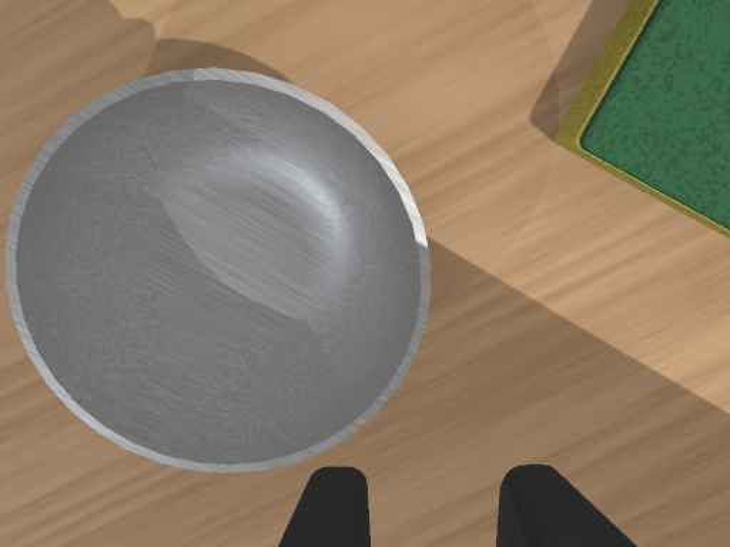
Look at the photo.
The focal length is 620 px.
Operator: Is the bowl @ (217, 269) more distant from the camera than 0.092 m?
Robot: yes
